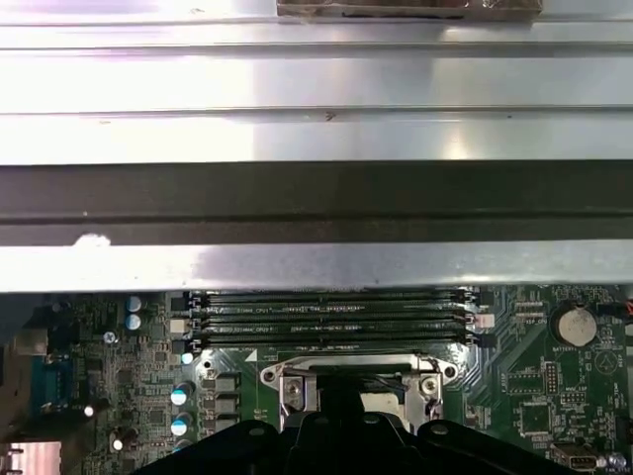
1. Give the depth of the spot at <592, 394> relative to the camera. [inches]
8.2in
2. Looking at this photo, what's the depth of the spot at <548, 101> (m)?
0.237m
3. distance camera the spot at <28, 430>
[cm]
18.2cm
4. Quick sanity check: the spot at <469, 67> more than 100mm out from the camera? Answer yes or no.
yes
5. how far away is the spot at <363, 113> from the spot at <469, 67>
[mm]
71mm
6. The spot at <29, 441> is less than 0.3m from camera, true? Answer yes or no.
yes
